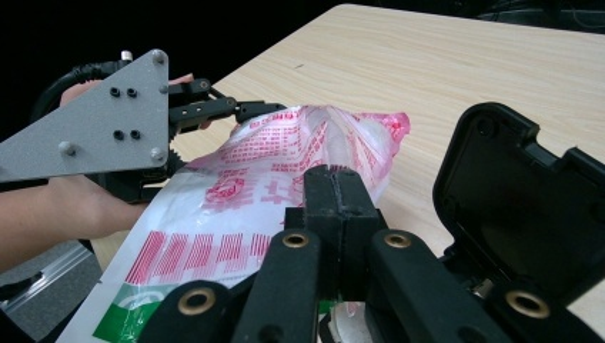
<question>0.25m: is the black hinged case at (x=514, y=199) farther than that from the camera?
A: Yes
B: No</question>
<answer>B: No</answer>
<question>Measure pixel (x=308, y=69) to the black hinged case at (x=514, y=199), straight line.
A: 0.28m
B: 0.41m
C: 0.61m</question>
<answer>B: 0.41m</answer>
<question>Tell me how far it is between pixel (x=92, y=280) and pixel (x=532, y=262).
A: 1.40m
B: 2.11m
C: 0.93m</question>
<answer>A: 1.40m</answer>
<question>For this image, determine the depth of pixel (x=532, y=262).
A: 0.08m
B: 0.12m</question>
<answer>B: 0.12m</answer>
<question>From where this photo was taken, how far away is pixel (x=587, y=289)?
A: 0.02m
B: 0.11m
C: 0.06m
D: 0.03m</question>
<answer>B: 0.11m</answer>
<question>Which of these is closer to the viewer: pixel (x=92, y=280) or pixel (x=467, y=53)?
A: pixel (x=467, y=53)
B: pixel (x=92, y=280)</question>
<answer>A: pixel (x=467, y=53)</answer>
<question>in the picture how much farther away pixel (x=308, y=69) is than pixel (x=197, y=207)
A: 0.20m
B: 0.97m
C: 0.34m
D: 0.57m</question>
<answer>C: 0.34m</answer>
<question>Straight-line distance, pixel (x=197, y=207) to pixel (x=467, y=53)?
A: 1.87m
B: 0.42m
C: 0.89m</question>
<answer>B: 0.42m</answer>
